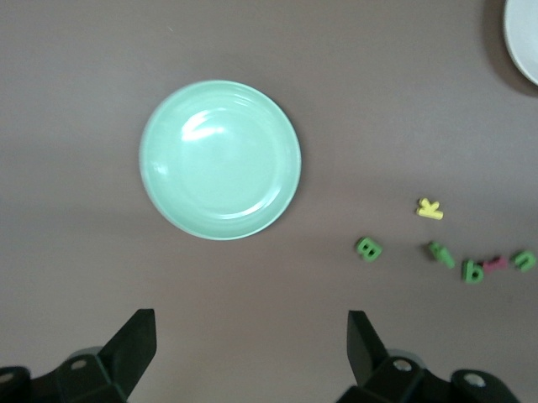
distance from camera to the green plate at (221,153)?
a) 426 mm b) 694 mm c) 1131 mm d) 1843 mm
Answer: a) 426 mm
Would a 100 mm slot accommodate the green plate at (221,153) widthwise?
a) No b) Yes
Answer: a) No
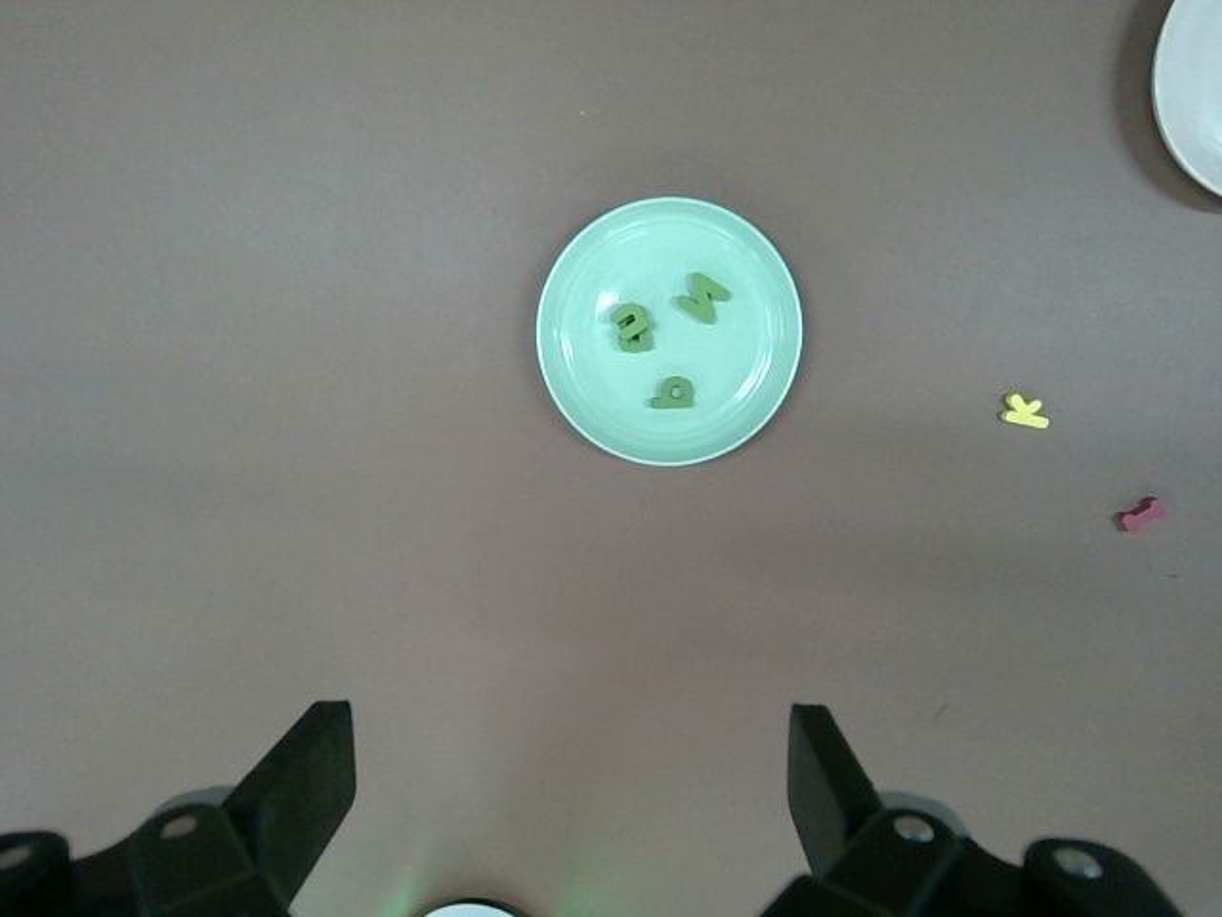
distance from camera to the green plate at (642,253)?
a) 2484 mm b) 565 mm c) 1184 mm d) 269 mm
Answer: b) 565 mm
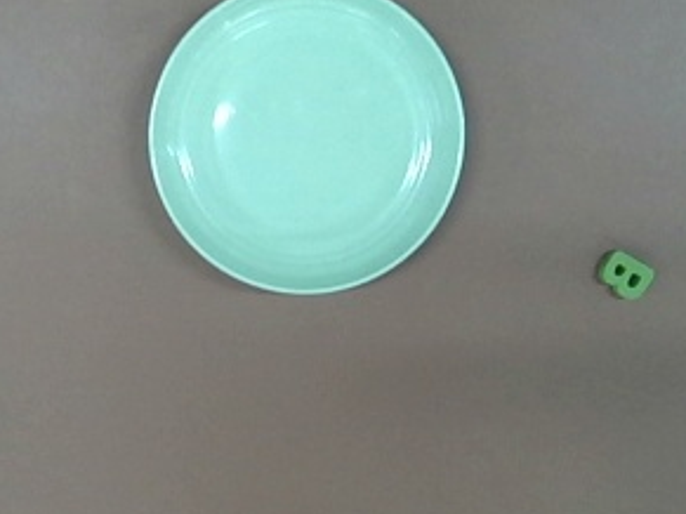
distance from camera to the green plate at (305,109)?
a) 1098 mm b) 324 mm c) 2020 mm d) 597 mm
Answer: d) 597 mm
